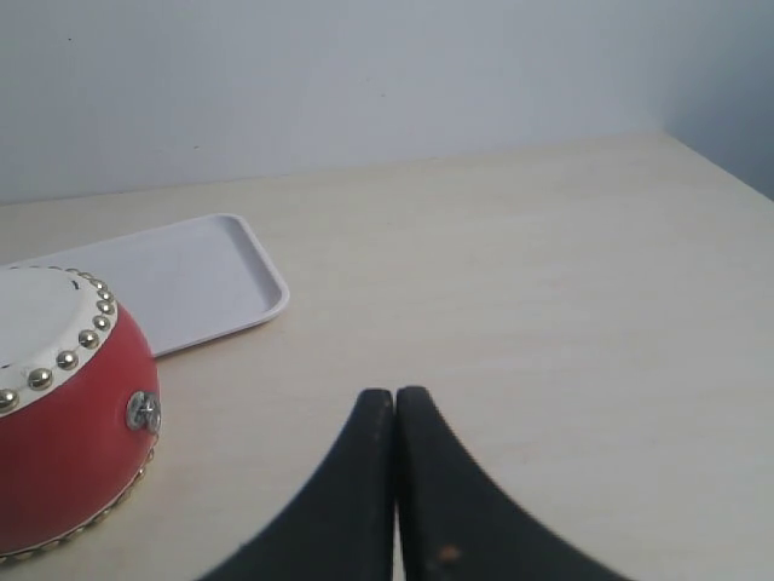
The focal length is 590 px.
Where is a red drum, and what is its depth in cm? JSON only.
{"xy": [61, 447], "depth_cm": 27.1}
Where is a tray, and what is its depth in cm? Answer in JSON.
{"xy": [206, 279], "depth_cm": 50.2}
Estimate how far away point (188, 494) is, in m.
0.328
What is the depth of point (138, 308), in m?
0.473
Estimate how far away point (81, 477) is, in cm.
28.4
